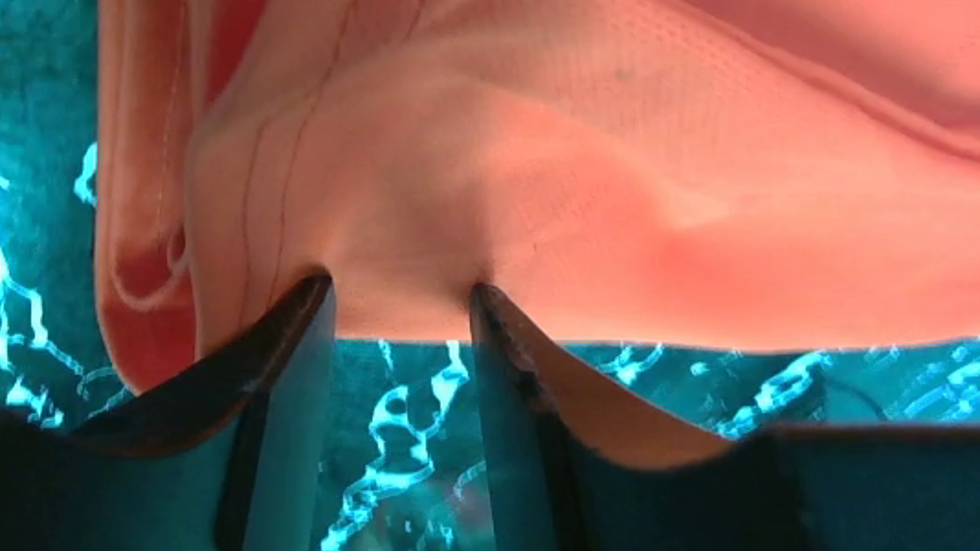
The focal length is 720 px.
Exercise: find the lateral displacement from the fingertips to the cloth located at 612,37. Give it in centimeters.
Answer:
3.4 centimetres to the right.
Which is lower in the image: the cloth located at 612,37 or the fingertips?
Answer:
The fingertips.
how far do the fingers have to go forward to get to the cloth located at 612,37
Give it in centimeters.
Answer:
About 0.9 centimetres.
